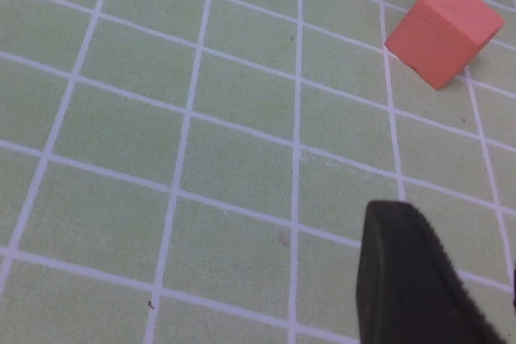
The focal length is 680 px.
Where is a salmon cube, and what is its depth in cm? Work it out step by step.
Pixel: (443, 32)
Edges: (412, 6), (474, 58)
Apparent size = √((474 − 412)² + (58 − 6)²) = 81 px
True size ≈ 3.7 cm
Distance = focal length × true size ÷ apparent size = 680 × 3.7 ÷ 81 = 31.1 cm
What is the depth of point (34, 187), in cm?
22.8
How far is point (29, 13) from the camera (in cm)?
27.9
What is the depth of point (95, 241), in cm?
22.2
